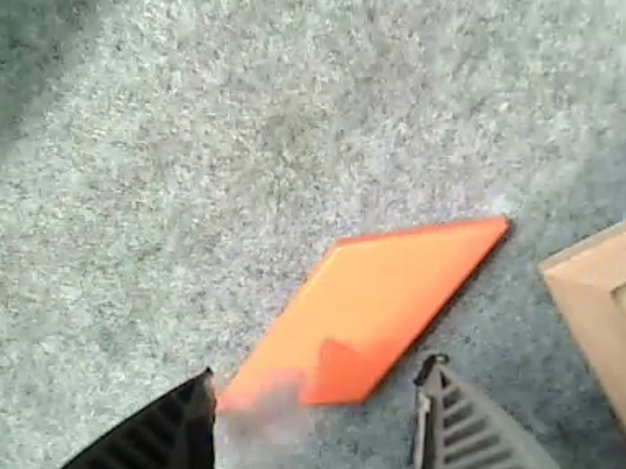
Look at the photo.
Input: Is point <492, 200> less than 8 centimetres away from where the picture was taken? Yes or no?
Output: No.
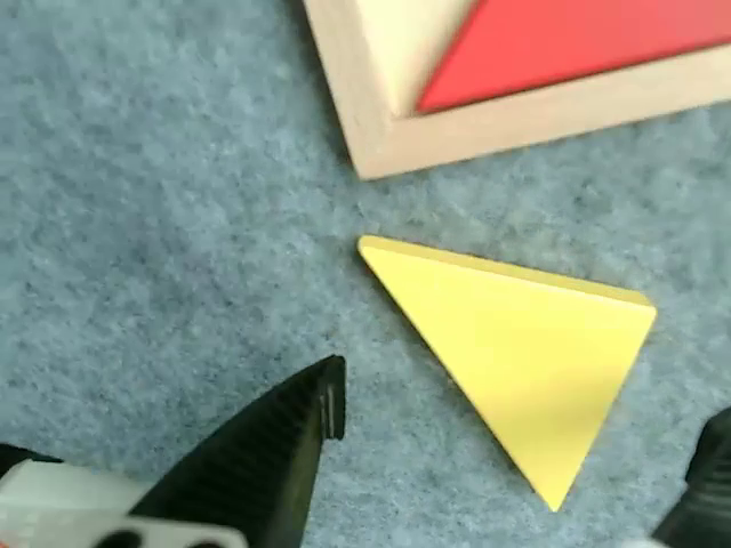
Input: Is point <72, 459> less than 30 centimetres away from where the picture was taken? Yes or no?
Output: Yes.
